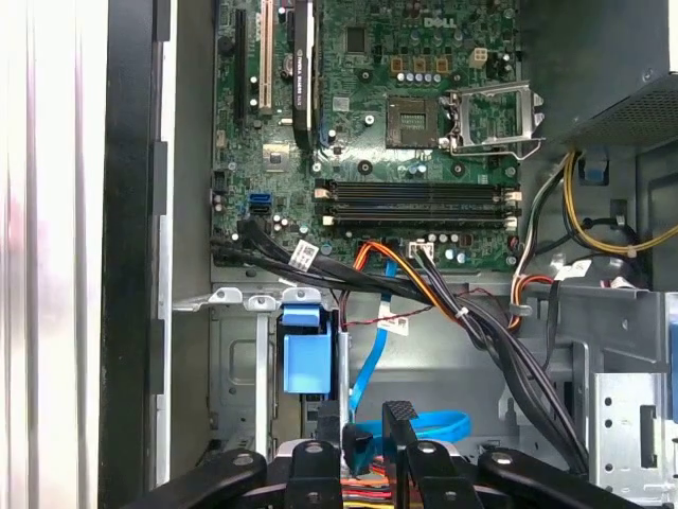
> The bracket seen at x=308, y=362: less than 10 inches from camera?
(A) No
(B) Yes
(B)
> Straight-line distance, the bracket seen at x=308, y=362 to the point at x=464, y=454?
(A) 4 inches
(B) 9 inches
(B)
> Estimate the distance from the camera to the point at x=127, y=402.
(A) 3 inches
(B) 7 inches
(B)
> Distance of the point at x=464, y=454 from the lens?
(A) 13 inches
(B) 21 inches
(A)
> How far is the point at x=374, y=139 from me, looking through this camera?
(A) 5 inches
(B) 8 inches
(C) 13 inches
(C)
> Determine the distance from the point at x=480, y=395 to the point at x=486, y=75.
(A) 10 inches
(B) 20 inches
(A)
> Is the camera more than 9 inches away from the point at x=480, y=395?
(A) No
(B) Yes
(B)
